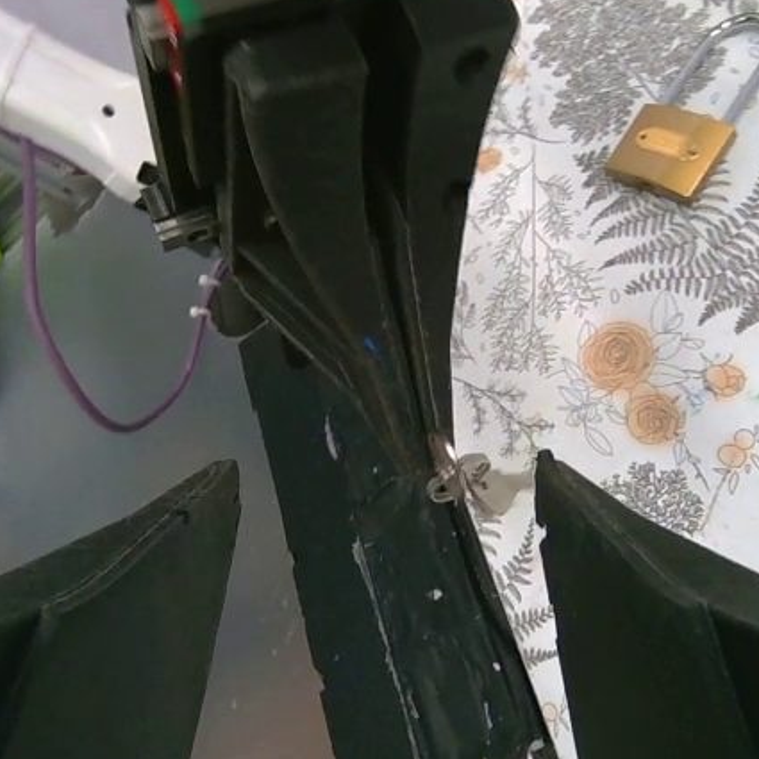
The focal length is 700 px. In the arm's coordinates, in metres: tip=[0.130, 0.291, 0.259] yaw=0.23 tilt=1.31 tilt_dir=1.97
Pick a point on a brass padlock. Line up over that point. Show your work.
Brass padlock: pixel (672, 147)
Spot straight below the gripper: (662, 584)
Offset right in the picture: about 0.042 m
Offset up in the picture: about 0.229 m
Picture right, in the arm's axes = (cos(yaw), sin(yaw)) = (cos(0.23), sin(0.23)) = (0.974, 0.228)
Picture up, in the arm's axes = (-sin(yaw), cos(yaw)) = (-0.228, 0.974)
Move = offset right * picture right + offset up * picture up = 0.042 * (0.974, 0.228) + 0.229 * (-0.228, 0.974) = (-0.011, 0.233) m
New position = tip + move = (0.130, 0.291) + (-0.011, 0.233) = (0.119, 0.524) m
Length of the move = sqrt((-0.011)^2 + 0.233^2) = 0.233 m
Lined up before the move (within 0.02 m)? 0.233 >= 0.02, so no
